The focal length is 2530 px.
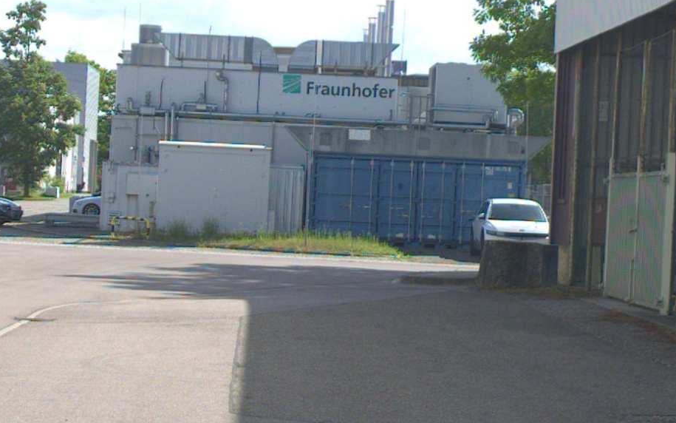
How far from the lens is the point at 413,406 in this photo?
18.2m

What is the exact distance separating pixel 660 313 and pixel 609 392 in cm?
1219

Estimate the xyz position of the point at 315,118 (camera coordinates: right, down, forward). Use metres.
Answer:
(-0.68, -2.79, 77.03)

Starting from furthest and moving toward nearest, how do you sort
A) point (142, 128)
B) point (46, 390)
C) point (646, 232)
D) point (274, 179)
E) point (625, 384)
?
point (142, 128)
point (274, 179)
point (646, 232)
point (625, 384)
point (46, 390)

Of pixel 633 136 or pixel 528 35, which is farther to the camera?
pixel 528 35

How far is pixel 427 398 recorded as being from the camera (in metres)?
19.0

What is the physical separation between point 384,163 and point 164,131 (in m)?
8.76

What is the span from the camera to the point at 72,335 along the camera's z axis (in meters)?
26.3

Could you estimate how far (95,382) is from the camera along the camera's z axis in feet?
64.8

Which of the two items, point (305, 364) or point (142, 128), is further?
point (142, 128)

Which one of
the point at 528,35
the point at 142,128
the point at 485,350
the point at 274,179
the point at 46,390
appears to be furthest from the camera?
the point at 142,128

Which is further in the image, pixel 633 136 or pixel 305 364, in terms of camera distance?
pixel 633 136

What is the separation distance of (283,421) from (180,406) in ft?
3.99

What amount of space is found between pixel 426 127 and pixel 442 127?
49cm

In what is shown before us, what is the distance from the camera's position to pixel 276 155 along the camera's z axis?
230 ft

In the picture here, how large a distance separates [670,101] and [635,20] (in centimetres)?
167

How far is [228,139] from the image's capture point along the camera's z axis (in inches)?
3017

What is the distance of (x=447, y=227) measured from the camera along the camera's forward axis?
7092cm

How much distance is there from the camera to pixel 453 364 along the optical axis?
22549 mm

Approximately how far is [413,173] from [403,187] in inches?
19.1

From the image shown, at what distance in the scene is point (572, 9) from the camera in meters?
49.0

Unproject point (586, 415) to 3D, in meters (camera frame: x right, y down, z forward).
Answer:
(1.75, 1.43, 17.96)

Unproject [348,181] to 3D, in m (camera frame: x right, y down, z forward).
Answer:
(0.28, -0.82, 70.88)
